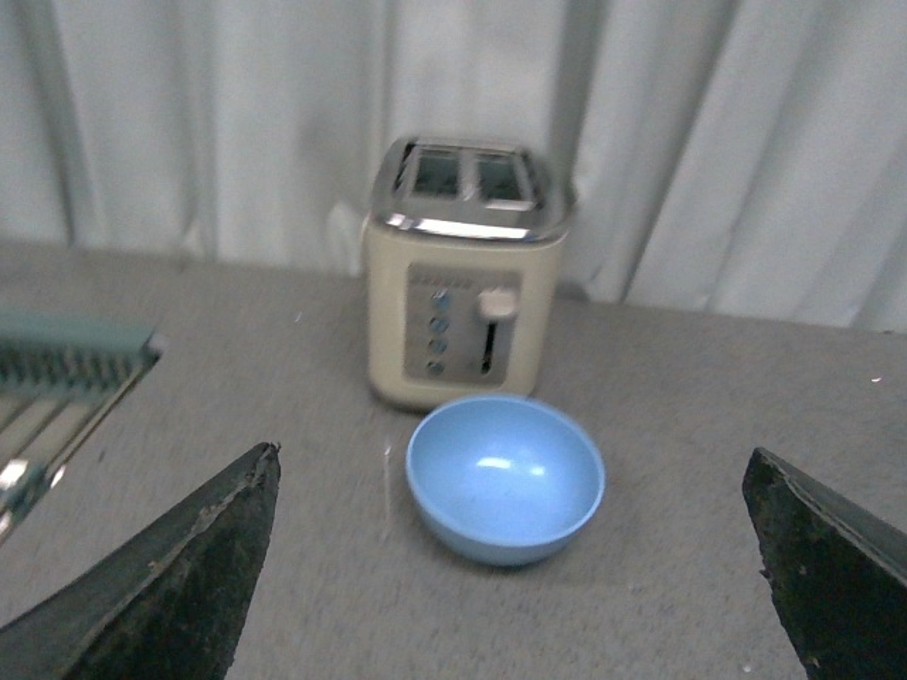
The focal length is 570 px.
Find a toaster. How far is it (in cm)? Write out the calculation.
Location: (464, 230)
Endpoints: (365, 268), (556, 282)
Span in the image = sqrt((556 - 365)^2 + (282 - 268)^2) = 192 px
Actual span ≈ 14.6 cm
Depth = focal length * actual span / span in the image = 570 * 14.6 / 192 = 43.3 cm
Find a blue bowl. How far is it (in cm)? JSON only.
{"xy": [505, 475], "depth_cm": 44.7}
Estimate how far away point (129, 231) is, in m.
0.70
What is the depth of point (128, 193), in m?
0.67
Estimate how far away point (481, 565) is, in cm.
38.4
